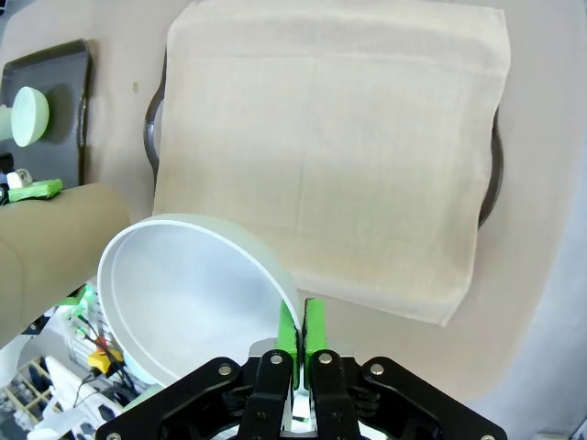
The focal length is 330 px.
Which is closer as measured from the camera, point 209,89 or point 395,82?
point 395,82

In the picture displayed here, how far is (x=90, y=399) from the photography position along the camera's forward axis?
0.857 metres

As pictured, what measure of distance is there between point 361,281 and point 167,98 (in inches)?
13.01

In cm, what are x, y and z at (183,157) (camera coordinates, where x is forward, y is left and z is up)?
(40.9, 14.3, 9.1)

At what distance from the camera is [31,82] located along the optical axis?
491mm

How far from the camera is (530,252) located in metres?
0.320

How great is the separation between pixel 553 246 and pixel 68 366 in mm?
1368

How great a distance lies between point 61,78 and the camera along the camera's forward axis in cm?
46.0

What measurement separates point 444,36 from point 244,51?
8.92 inches

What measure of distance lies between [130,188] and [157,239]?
36.1cm

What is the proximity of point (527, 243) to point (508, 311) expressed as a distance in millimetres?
89

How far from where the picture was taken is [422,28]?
0.285 meters

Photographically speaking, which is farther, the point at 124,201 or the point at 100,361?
the point at 100,361

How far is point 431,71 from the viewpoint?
302mm

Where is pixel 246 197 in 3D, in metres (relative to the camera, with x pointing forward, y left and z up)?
(0.400, 0.058, 0.036)

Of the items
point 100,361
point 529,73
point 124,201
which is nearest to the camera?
point 529,73

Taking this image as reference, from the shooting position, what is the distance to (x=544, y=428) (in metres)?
1.183

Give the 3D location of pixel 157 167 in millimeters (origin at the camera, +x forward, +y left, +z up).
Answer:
(426, 187, 82)

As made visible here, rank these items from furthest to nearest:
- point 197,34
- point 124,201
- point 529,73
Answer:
1. point 124,201
2. point 197,34
3. point 529,73

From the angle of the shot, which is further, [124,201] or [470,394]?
[124,201]

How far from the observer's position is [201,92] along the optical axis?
38.2cm

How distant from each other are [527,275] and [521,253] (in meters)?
0.031

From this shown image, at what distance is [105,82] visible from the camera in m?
0.436
